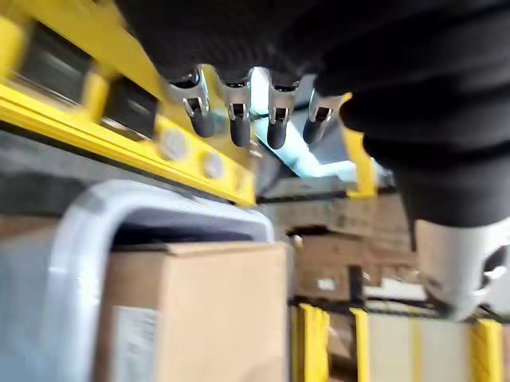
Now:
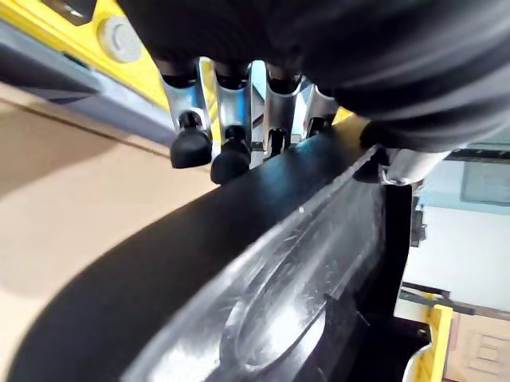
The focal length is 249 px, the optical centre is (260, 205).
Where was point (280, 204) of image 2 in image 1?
moved
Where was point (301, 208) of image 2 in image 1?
moved
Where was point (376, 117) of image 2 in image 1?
on the gripper
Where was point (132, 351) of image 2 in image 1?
on the gripper
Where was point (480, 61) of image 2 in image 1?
on the gripper
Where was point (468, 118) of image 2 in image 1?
on the gripper
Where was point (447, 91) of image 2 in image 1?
on the gripper
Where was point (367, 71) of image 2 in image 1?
on the gripper
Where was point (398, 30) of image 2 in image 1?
on the gripper
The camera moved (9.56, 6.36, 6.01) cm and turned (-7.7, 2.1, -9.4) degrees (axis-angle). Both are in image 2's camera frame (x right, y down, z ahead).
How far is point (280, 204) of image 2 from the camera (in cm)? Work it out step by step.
Match in image 1: it moved, so can't triangulate
Estimated depth ~ 7.7 cm
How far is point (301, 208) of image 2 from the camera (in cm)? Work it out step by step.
Match in image 1: it moved, so can't triangulate
Estimated depth ~ 7.3 cm
